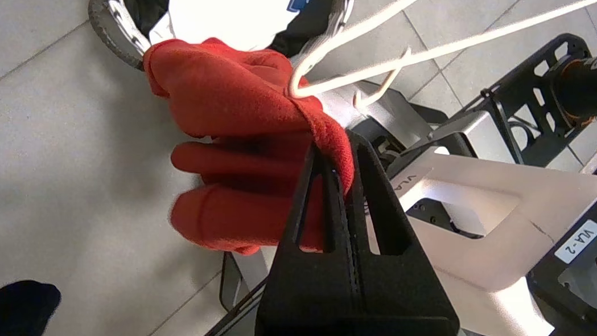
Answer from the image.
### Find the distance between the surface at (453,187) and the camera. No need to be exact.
410 mm

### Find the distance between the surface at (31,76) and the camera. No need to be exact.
777 mm

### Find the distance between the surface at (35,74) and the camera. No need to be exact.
778 mm

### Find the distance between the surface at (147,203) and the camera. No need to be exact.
860 mm

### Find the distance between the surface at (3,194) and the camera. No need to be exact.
785 mm

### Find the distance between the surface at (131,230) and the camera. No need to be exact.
856 mm

